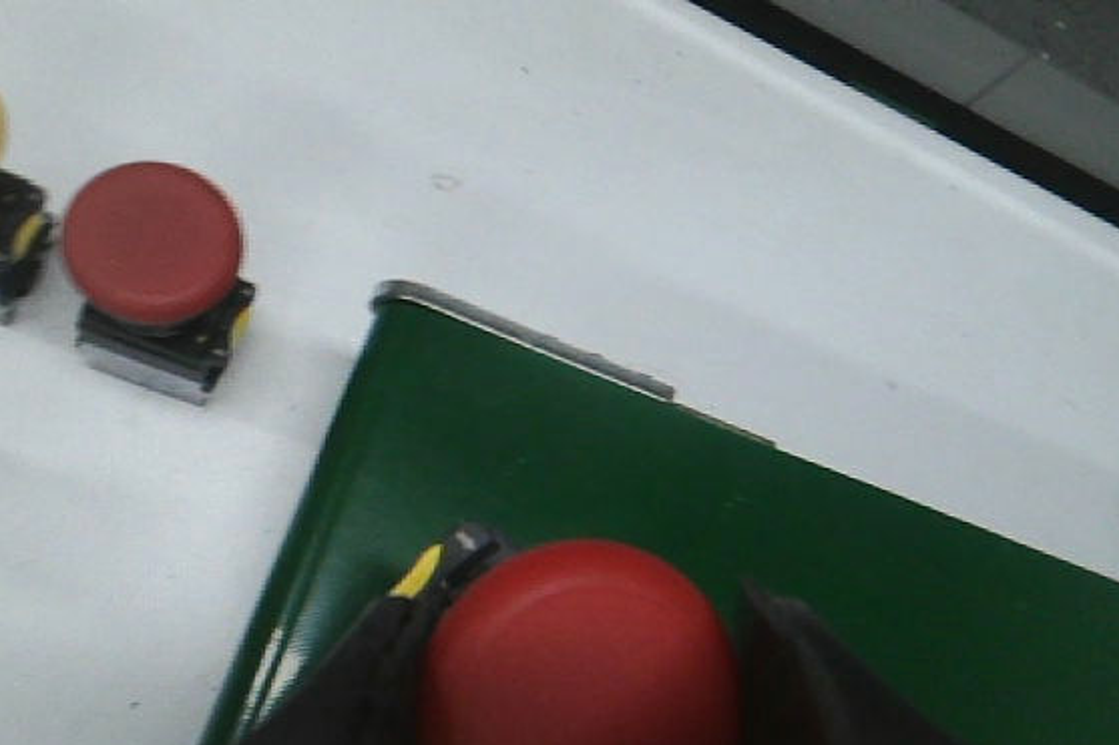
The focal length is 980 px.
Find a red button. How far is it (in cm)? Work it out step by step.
Position in the image: (149, 229)
Edge pixels: (152, 163), (152, 326)
Span in the image = 326 - 163 = 163 px
Real span ≈ 3.9 cm
Distance = focal length · real span / span in the image = 980 · 3.9 / 163 = 23.4 cm
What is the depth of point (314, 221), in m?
0.31
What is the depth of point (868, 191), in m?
0.39
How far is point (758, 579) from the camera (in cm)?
25.5
